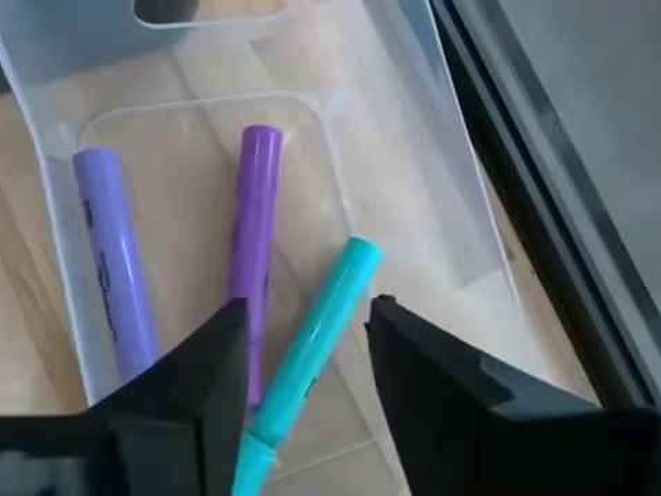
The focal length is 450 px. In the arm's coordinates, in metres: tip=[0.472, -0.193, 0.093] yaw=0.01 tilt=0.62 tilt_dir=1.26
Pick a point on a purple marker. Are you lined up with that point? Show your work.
Purple marker: at (254, 236)
Going straight down, the gripper lands at: (249, 336)
Offset right in the picture ≈ -0.003 m
Offset up in the picture ≈ 0.042 m
Picture right, in the arm's axes = (cos(yaw), sin(yaw)) = (cos(0.01), sin(0.01)) = (1.000, 0.010)
Picture up, in the arm's axes = (-sin(yaw), cos(yaw)) = (-0.010, 1.000)
Move = offset right * picture right + offset up * picture up = -0.003 * (1.000, 0.010) + 0.042 * (-0.010, 1.000) = (-0.003, 0.042) m
Goal = tip + move = (0.472, -0.193) + (-0.003, 0.042) = (0.469, -0.151) m
Distance to move = sqrt((-0.003)^2 + 0.042^2) = 0.042 m
Lined up (within 0.02 m)? 0.042 >= 0.02, so no
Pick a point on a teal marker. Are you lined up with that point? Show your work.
Teal marker: at (310, 342)
Going straight down, the gripper lands at: (249, 336)
Offset right in the picture ≈ 0.023 m
Offset up in the picture ≈ -0.002 m
Picture right, in the arm's axes = (cos(yaw), sin(yaw)) = (cos(0.01), sin(0.01)) = (1.000, 0.010)
Picture up, in the arm's axes = (-sin(yaw), cos(yaw)) = (-0.010, 1.000)
Move = offset right * picture right + offset up * picture up = 0.023 * (1.000, 0.010) + (-0.002) * (-0.010, 1.000) = (0.023, -0.002) m
Goal = tip + move = (0.472, -0.193) + (0.023, -0.002) = (0.495, -0.195) m
Distance to move = sqrt(0.023^2 + (-0.002)^2) = 0.023 m
Lined up (within 0.02 m)? 0.023 >= 0.02, so no
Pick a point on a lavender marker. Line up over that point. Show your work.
Lavender marker: at (112, 269)
Going straight down, the gripper lands at: (249, 336)
Offset right in the picture ≈ -0.060 m
Offset up in the picture ≈ 0.026 m
Picture right, in the arm's axes = (cos(yaw), sin(yaw)) = (cos(0.01), sin(0.01)) = (1.000, 0.010)
Picture up, in the arm's axes = (-sin(yaw), cos(yaw)) = (-0.010, 1.000)
Move = offset right * picture right + offset up * picture up = -0.060 * (1.000, 0.010) + 0.026 * (-0.010, 1.000) = (-0.060, 0.025) m
Goal = tip + move = (0.472, -0.193) + (-0.060, 0.025) = (0.412, -0.168) m
Distance to move = sqrt((-0.060)^2 + 0.025^2) = 0.065 m
Lined up to begin with (within 0.02 m)? 0.065 >= 0.02, so no
